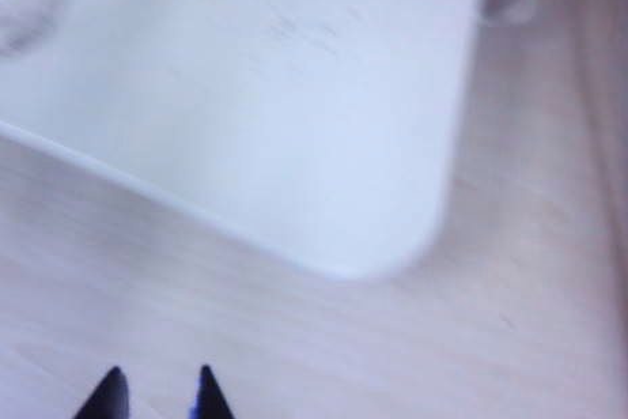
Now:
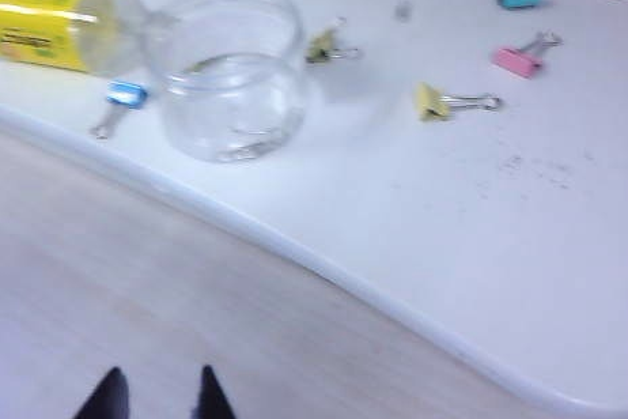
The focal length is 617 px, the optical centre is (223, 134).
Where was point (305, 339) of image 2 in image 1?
[100, 232]
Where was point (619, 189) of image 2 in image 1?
[378, 46]
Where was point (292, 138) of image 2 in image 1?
[53, 21]
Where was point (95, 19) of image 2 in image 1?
out of view
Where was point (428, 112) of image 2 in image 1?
out of view
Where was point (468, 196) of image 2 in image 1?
[241, 72]
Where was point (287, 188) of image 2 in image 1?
[55, 87]
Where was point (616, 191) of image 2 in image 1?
[376, 47]
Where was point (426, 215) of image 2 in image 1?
[201, 99]
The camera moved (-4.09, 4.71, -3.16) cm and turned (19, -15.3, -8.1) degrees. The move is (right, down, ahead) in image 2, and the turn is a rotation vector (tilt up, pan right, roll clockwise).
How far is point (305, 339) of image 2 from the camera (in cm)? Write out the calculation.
Same point in image 1: (100, 232)
Lens distortion: small
With the camera's turn undone = (100, 232) rotated by (-19, 15.3, 8.1) degrees = (234, 449)
Shift in y = 449 - 339 = 110 px
Pixels from centre = 449 - 134 = 315 px
Depth = (focal length * move down - pixels from centre * move ahead) / shift = (617 * 4.71 - 315 * (-3.16)) / 110 = (2906.07 - (-995.4)) / 110 = 3901.47 / 110 = 35.5 cm
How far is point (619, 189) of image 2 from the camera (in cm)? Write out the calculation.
Same point in image 1: (378, 46)
Lens distortion: small
With the camera's turn undone = (378, 46) rotated by (-19, 15.3, 8.1) degrees = (573, 294)
Shift in y = 294 - 189 = 105 px
Pixels from centre = 294 - 134 = 160 px
Depth = (focal length * move down - pixels from centre * move ahead) / shift = (617 * 4.71 - 160 * (-3.16)) / 105 = (2906.07 - (-505.6)) / 105 = 3411.67 / 105 = 32.5 cm
